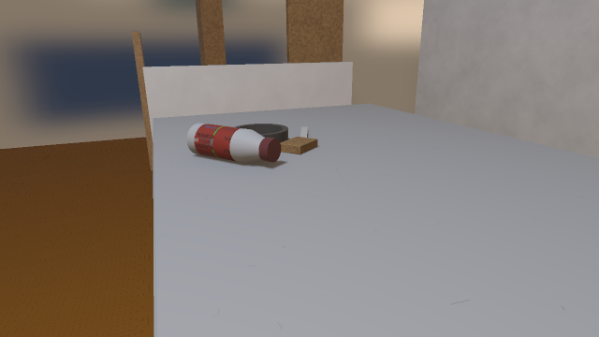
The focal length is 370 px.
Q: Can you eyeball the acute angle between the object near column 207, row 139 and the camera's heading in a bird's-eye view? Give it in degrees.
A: 57
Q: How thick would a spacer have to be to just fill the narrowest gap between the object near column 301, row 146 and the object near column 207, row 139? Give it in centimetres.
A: 4.4
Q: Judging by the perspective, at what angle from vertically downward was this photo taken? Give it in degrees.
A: 72
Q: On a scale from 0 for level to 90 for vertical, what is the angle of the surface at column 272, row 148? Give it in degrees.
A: 88
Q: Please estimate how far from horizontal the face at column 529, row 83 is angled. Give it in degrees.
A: 90
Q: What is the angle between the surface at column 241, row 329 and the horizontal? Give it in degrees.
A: 0
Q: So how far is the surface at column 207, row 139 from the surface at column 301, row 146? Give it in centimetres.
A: 13.0
